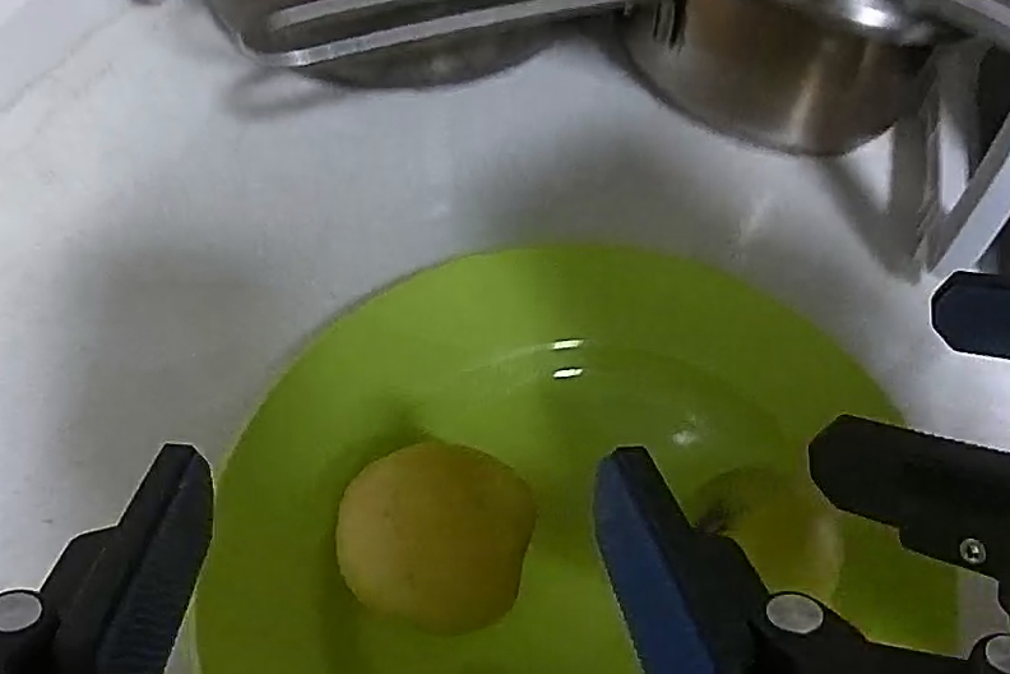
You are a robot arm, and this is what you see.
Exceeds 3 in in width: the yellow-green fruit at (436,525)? No.
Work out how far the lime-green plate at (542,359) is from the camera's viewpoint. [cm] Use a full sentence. The lime-green plate at (542,359) lies at roughly 24.1 cm from the camera.
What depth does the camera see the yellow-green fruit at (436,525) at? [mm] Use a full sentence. Along the camera's viewing axis, the yellow-green fruit at (436,525) is 169 mm out.
